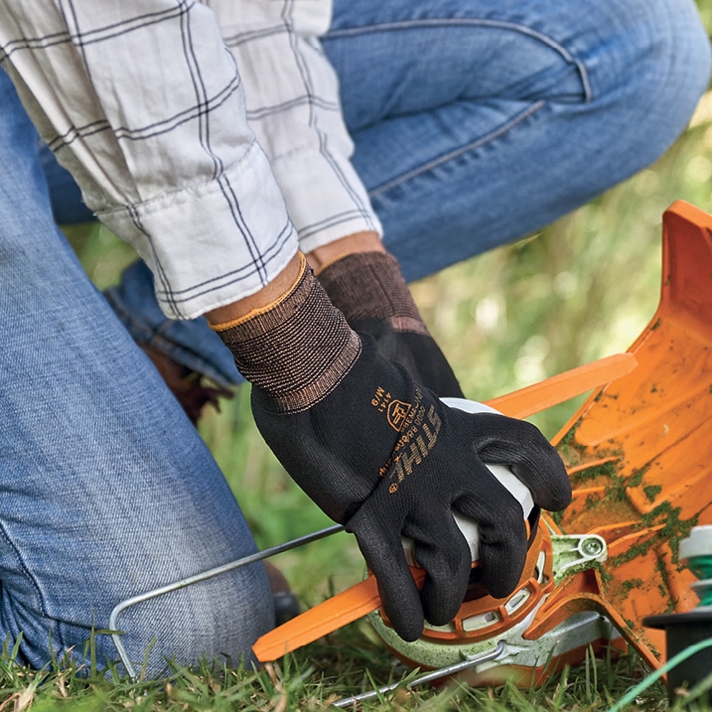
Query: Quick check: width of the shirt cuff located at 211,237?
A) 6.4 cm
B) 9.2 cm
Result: B)
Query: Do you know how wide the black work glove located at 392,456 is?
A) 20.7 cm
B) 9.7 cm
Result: B)
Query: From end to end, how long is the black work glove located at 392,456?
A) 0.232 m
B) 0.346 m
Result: A)
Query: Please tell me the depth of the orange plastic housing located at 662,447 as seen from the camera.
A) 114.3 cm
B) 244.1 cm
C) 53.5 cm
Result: A)
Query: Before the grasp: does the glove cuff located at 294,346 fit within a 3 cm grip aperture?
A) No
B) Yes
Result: A)
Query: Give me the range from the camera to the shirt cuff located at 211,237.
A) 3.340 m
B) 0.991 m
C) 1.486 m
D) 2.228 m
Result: B)
